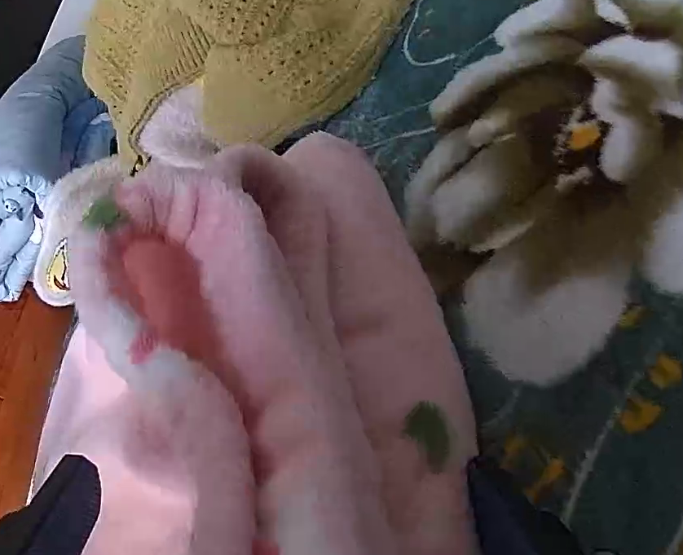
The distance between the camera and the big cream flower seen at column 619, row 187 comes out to 12.0 cm.
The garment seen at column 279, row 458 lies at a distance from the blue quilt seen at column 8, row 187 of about 102.8 cm.
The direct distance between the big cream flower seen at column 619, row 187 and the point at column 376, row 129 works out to 15.5 cm.
